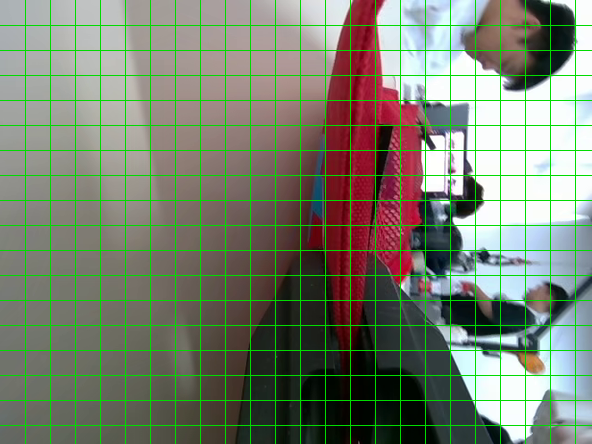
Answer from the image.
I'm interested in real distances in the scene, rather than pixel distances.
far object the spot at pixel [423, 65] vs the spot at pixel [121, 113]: the spot at pixel [423, 65]
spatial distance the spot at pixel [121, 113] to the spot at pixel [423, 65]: 1057mm
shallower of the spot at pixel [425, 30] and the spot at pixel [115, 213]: the spot at pixel [115, 213]
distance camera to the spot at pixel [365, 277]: 67mm
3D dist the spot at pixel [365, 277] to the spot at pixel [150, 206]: 46mm
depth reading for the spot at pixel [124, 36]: 72mm
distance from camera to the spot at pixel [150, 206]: 76mm
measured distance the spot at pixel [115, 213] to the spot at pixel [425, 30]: 1000mm
